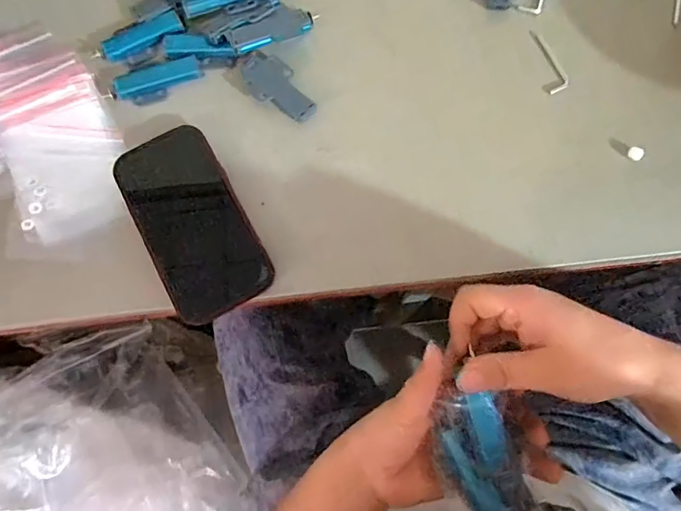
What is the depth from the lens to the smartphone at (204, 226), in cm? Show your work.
Opposite edges: (149, 140), (234, 309)
Actual size parallel to the image plane ≈ 15.6 cm
Size in pixels = sqrt((234 - 149)^2 + (309 - 140)^2) = 189 px
Focal length ≈ 470 px
Distance from the camera = focal length * actual size / size in pixels = 470 * 15.6 / 189 = 38.8 cm
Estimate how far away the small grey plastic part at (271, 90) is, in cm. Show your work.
Opposite edges: (245, 56), (308, 118)
Actual size parallel to the image plane ≈ 8.0 cm
Size in pixels = sqrt((308 - 245)^2 + (118 - 56)^2) = 88 px
Distance from the camera = focal length * actual size / size in pixels = 470 * 8.0 / 88 = 42.7 cm
